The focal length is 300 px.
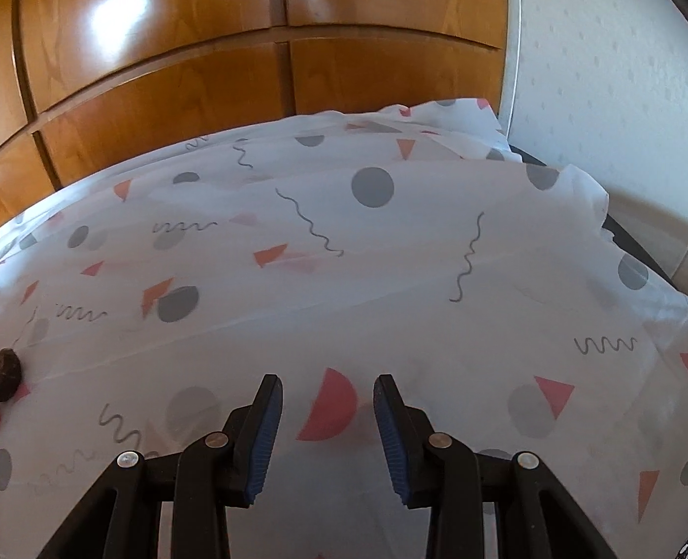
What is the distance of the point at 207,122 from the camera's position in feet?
1.149

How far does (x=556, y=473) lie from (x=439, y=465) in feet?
0.285

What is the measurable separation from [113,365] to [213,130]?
348mm

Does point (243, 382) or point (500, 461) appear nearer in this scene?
point (500, 461)

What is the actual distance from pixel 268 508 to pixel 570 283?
23.2 centimetres

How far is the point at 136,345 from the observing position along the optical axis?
14.7cm

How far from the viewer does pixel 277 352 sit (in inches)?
5.75

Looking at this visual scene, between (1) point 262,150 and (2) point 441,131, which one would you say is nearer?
(1) point 262,150

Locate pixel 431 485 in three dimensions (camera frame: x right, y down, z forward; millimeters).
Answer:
(23, 50, 60)

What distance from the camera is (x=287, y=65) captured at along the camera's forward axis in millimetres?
334

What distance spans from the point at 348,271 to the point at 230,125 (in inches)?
12.62

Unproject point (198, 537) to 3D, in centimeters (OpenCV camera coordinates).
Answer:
(-2.8, 5.0, 3.8)

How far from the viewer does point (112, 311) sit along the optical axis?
16.7 cm

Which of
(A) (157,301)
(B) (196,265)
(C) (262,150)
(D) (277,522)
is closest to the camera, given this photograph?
(D) (277,522)

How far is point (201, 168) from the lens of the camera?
10.74 inches

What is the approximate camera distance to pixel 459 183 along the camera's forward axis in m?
0.203

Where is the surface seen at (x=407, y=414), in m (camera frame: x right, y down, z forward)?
(0.020, 0.042, 0.087)

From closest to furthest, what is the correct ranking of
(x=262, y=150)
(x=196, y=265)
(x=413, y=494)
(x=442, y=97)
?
(x=413, y=494), (x=196, y=265), (x=262, y=150), (x=442, y=97)

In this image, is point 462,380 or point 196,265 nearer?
point 462,380

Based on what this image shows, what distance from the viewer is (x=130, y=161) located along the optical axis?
32.5 cm

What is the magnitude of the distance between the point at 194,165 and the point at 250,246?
0.145 metres

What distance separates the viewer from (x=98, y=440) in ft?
0.332

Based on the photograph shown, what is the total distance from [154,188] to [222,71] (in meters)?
0.194
